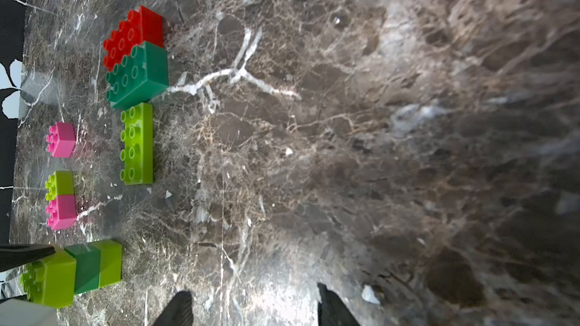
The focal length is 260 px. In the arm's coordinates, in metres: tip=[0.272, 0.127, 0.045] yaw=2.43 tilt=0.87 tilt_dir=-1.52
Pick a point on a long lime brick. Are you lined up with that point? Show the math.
Long lime brick: at (109, 272)
Spot straight below the gripper: (302, 275)
Gap right in the image ≈ -0.190 m
Gap up in the image ≈ -0.033 m
Image right, in the arm's axes = (cos(yaw), sin(yaw)) = (cos(2.43), sin(2.43)) = (-0.757, 0.653)
Image up, in the arm's axes = (-sin(yaw), cos(yaw)) = (-0.653, -0.757)
Move = gap right * image right + gap up * image up = -0.190 * (-0.757, 0.653) + (-0.033) * (-0.653, -0.757) = (0.165, -0.099) m
New position = tip + move = (0.272, 0.127) + (0.165, -0.099) = (0.437, 0.028) m
Length of the move = sqrt(0.165^2 + (-0.099)^2) = 0.192 m
Lined up (within 0.02 m)? 0.192 >= 0.02, so no
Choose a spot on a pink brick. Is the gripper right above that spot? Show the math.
Pink brick: at (62, 133)
Spot straight below the gripper: (302, 275)
Gap right in the image ≈ -0.340 m
Gap up in the image ≈ 0.103 m
Image right, in the arm's axes = (cos(yaw), sin(yaw)) = (cos(2.43), sin(2.43)) = (-0.757, 0.653)
Image up, in the arm's axes = (-sin(yaw), cos(yaw)) = (-0.653, -0.757)
Move = gap right * image right + gap up * image up = -0.340 * (-0.757, 0.653) + 0.103 * (-0.653, -0.757) = (0.190, -0.300) m
New position = tip + move = (0.272, 0.127) + (0.190, -0.300) = (0.462, -0.173) m
Length of the move = sqrt(0.190^2 + (-0.300)^2) = 0.355 m
Lined up (within 0.02 m)? 0.355 >= 0.02, so no
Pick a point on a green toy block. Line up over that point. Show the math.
Green toy block: at (137, 79)
Spot straight below the gripper: (302, 275)
Gap right in the image ≈ -0.131 m
Gap up in the image ≈ 0.118 m
Image right, in the arm's axes = (cos(yaw), sin(yaw)) = (cos(2.43), sin(2.43)) = (-0.757, 0.653)
Image up, in the arm's axes = (-sin(yaw), cos(yaw)) = (-0.653, -0.757)
Move = gap right * image right + gap up * image up = -0.131 * (-0.757, 0.653) + 0.118 * (-0.653, -0.757) = (0.022, -0.175) m
New position = tip + move = (0.272, 0.127) + (0.022, -0.175) = (0.294, -0.048) m
Length of the move = sqrt(0.022^2 + (-0.175)^2) = 0.176 m
Lined up to begin with (within 0.02 m)? 0.176 >= 0.02, so no
